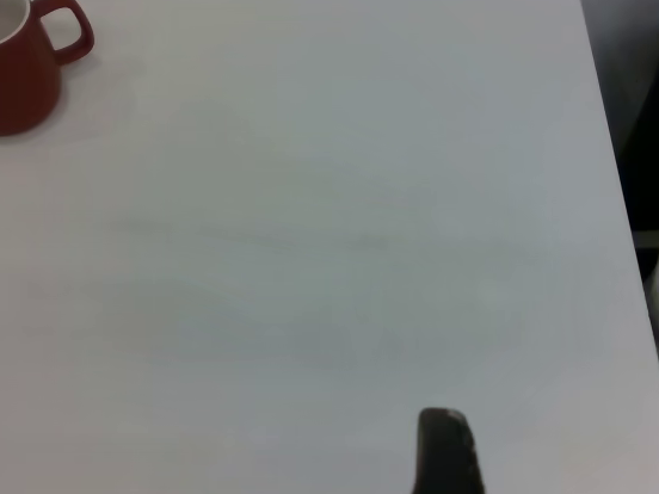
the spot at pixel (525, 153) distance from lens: 601 millimeters
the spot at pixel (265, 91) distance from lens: 611 millimeters
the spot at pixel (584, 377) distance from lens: 502 millimeters
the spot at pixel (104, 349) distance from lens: 483 millimeters
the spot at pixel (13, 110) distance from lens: 536 millimeters
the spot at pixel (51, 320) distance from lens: 490 millimeters
